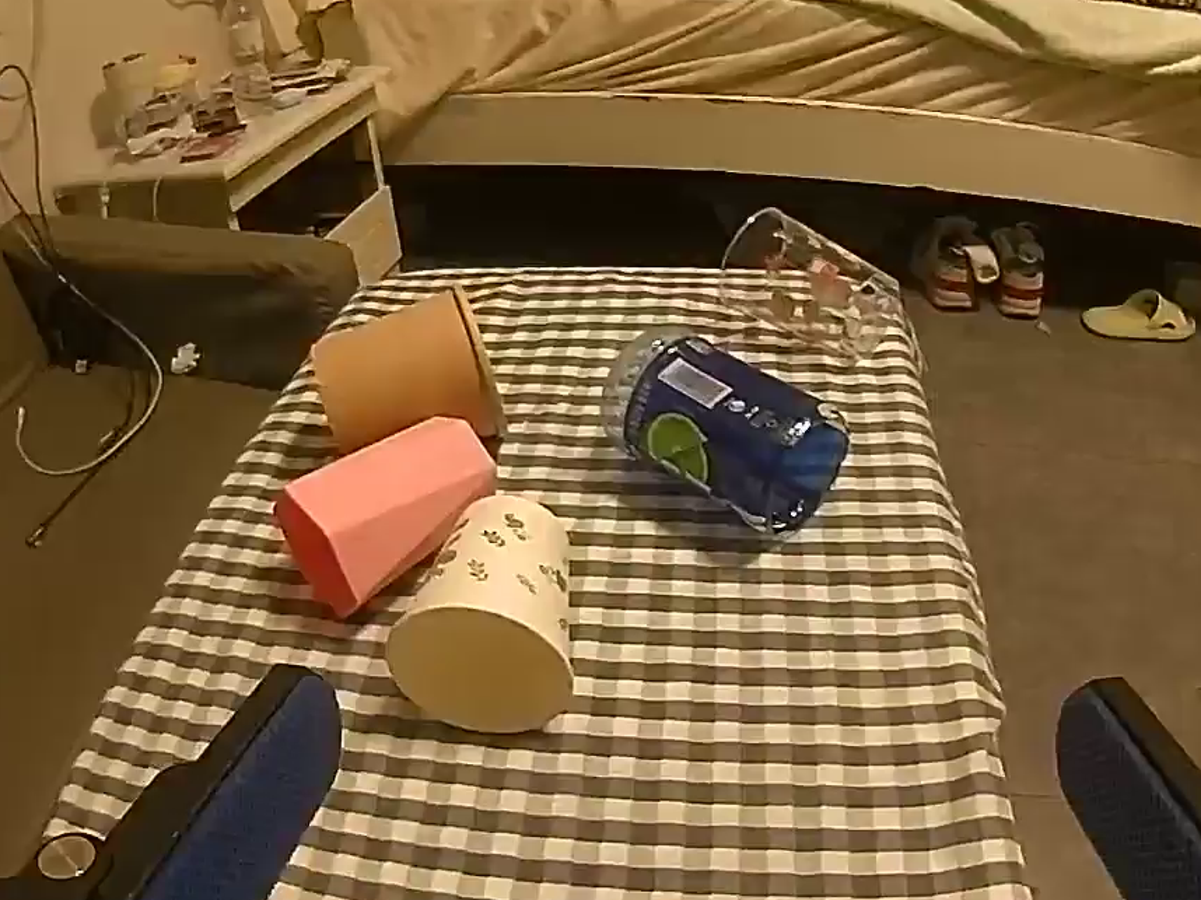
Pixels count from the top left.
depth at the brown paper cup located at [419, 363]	0.42 metres
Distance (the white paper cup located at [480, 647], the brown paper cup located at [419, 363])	0.17 metres
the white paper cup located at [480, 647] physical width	0.06 metres
